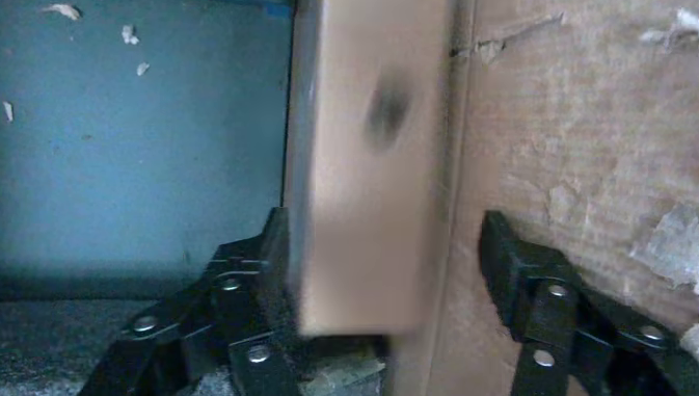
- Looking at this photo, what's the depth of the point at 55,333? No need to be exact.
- 22 cm
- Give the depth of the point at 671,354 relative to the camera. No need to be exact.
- 9 cm
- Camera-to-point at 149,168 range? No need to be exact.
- 27 cm
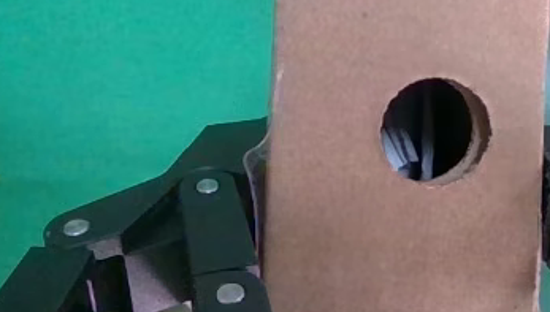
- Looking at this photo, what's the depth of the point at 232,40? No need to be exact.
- 58 cm
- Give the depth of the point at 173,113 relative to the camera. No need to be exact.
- 57 cm
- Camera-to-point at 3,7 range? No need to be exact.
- 53 cm
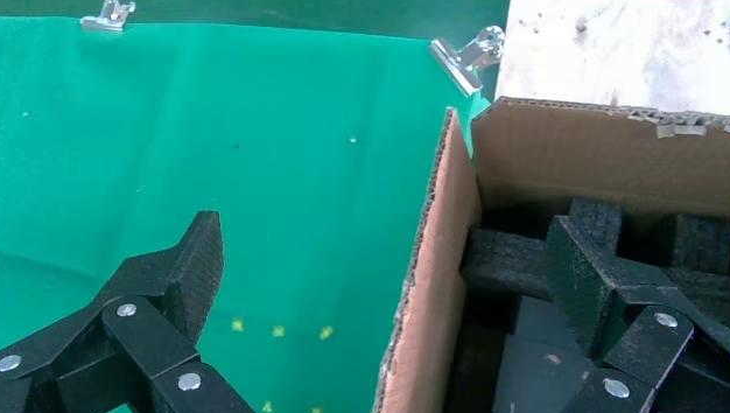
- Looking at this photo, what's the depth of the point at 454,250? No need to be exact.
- 40 cm
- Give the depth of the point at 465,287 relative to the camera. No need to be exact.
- 49 cm
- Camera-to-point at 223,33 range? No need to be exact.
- 62 cm
